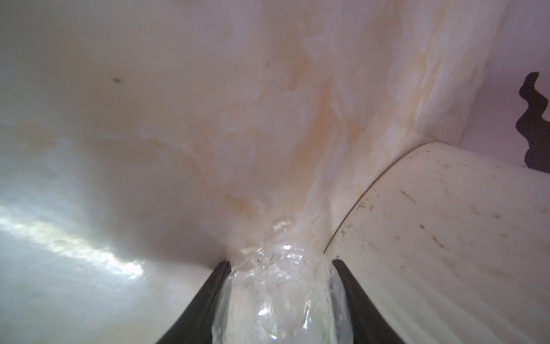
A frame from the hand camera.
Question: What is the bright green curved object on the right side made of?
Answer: It's off-white, not green; the material is unclear.

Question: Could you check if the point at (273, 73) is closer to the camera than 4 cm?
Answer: no

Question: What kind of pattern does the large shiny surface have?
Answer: It has a marble-like pattern of cream with soft tan and orange veins.

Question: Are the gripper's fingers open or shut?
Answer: The dark fingers are apart, with a clear, shiny plastic-looking item between them.

